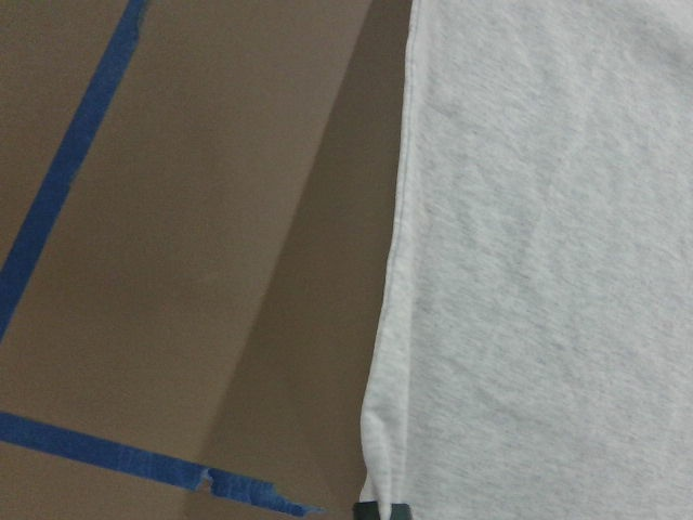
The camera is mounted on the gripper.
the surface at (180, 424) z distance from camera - 0.197 m.
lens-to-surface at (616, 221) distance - 0.262 m.
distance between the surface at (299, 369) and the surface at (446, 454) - 0.078 m.
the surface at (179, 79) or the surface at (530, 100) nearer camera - The surface at (179, 79).
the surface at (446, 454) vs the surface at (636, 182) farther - The surface at (636, 182).
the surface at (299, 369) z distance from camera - 0.212 m.
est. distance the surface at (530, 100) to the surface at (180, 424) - 0.222 m.
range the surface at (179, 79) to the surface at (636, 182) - 0.233 m.
